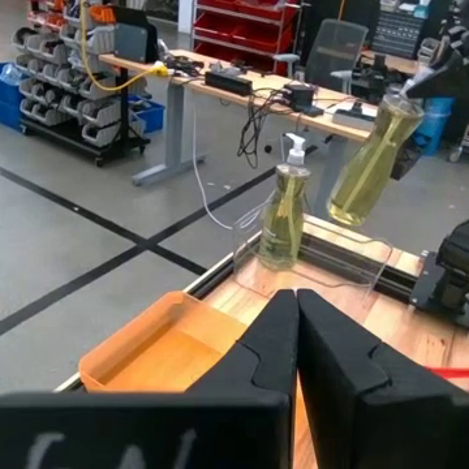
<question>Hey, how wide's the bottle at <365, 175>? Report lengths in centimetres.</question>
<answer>6.0 cm</answer>
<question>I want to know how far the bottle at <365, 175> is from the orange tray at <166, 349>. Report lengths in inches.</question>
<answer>About 15.3 in apart.</answer>
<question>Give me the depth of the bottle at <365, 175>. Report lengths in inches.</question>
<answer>Looks like 24.8 in.</answer>
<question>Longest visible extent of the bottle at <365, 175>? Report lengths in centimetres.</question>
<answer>Around 20.8 cm, longest side.</answer>
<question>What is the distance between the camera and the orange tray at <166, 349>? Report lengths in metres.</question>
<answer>About 0.605 m.</answer>
